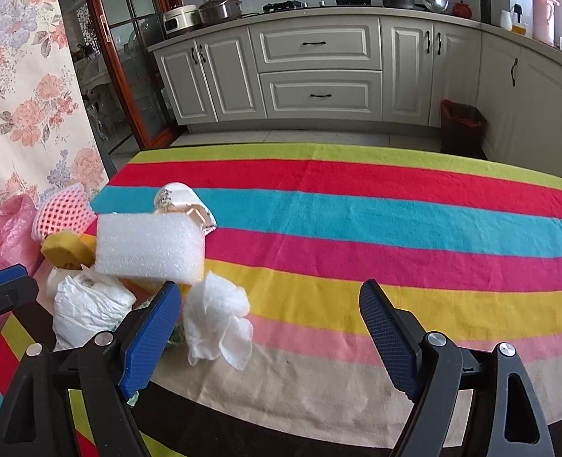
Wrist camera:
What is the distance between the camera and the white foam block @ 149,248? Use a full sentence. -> The depth of the white foam block @ 149,248 is 18.4 centimeters.
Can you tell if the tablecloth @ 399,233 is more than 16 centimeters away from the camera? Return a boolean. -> true
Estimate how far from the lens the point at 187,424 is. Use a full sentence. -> In camera coordinates, the point at 187,424 has a depth of 14.8 centimeters.
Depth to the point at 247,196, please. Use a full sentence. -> The distance from the camera to the point at 247,196 is 31.6 centimeters.
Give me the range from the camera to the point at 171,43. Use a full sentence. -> Looking through the camera, the point at 171,43 is about 137.6 centimeters away.
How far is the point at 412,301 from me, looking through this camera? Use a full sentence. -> The scene depth at the point at 412,301 is 19.4 centimeters.
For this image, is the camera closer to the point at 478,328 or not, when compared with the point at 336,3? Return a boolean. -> true
